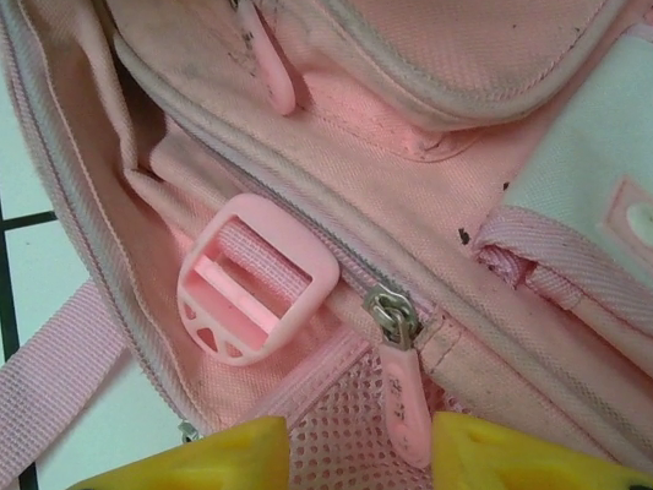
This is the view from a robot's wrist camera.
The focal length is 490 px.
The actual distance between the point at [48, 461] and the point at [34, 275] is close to 2 inches.
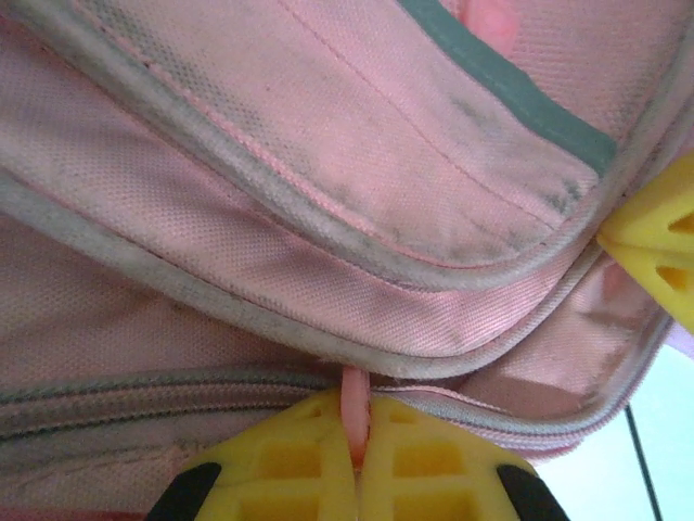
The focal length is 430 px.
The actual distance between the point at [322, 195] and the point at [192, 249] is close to 1 inch.
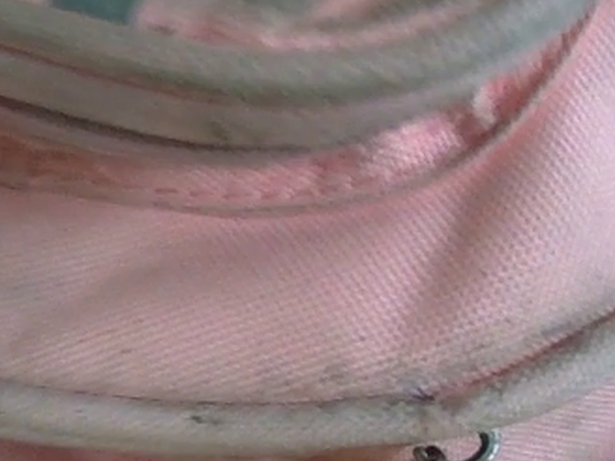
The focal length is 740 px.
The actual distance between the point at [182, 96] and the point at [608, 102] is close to 2 inches.
